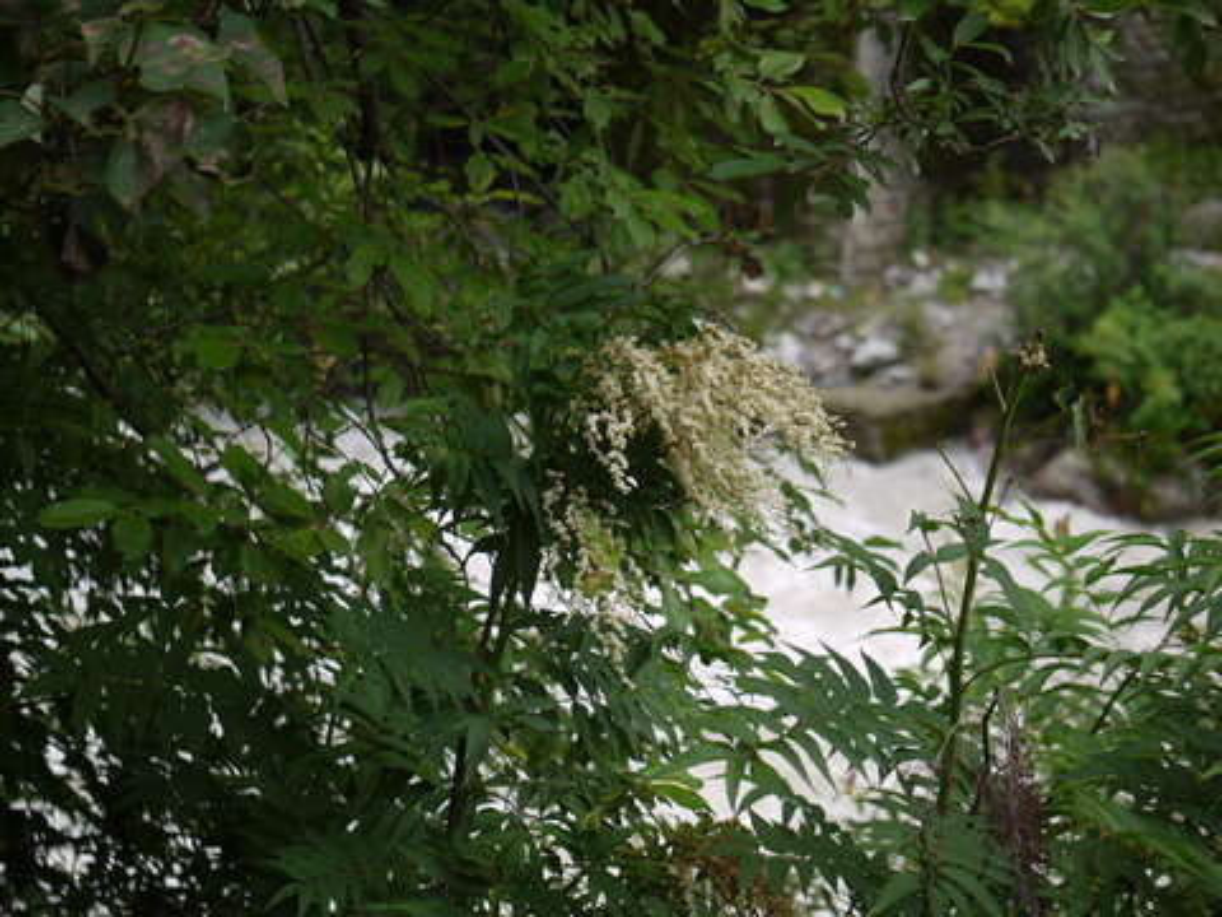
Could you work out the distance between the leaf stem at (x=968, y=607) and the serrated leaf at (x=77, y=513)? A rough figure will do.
About 0.9 m apart.
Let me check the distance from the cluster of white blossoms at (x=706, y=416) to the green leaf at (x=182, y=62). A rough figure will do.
About 0.6 m apart.
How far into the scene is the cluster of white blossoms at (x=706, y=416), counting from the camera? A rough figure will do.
It's roughly 2.0 m from the lens.
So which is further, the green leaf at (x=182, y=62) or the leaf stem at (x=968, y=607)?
It would be the leaf stem.
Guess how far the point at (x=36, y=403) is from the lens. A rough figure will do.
It's about 2.5 m away.
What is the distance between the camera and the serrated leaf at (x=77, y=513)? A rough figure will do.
2.1 m, roughly.
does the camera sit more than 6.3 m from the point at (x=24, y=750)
No
